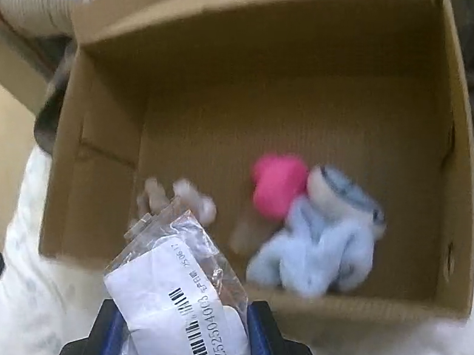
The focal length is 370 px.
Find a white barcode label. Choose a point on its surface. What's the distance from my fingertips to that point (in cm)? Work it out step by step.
Where the fingertips would meet: pixel (190, 319), depth ~ 12.9 cm
White barcode label: pixel (188, 340), depth ~ 11.5 cm
Forward = object depth - fingertip depth = 11.5 - 12.9 = -1.4 cm
Right of the fingertips ~ -0.1 cm
Down from the fingertips ~ 0.3 cm
Distance = sqrt(forward**2 + right**2 + down**2) = sqrt((-1.4)**2 + (-0.1)**2 + 0.3**2) = 1.4 cm
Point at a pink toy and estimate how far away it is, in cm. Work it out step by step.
Pixel: (279, 178)
Opposite edges: (278, 222), (280, 155)
Size in the image = sqrt((280 - 278)**2 + (222 - 155)**2) = 67 px
Real size ~ 4.8 cm
Depth = focal length * real size / size in the image = 370 * 4.8 / 67 = 26.5 cm
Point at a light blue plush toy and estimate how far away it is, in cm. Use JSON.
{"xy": [323, 250], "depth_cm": 20.9}
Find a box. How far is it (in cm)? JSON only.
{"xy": [316, 44], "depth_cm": 24.3}
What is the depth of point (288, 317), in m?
0.258
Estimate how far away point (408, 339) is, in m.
0.213
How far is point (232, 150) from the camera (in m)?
0.318
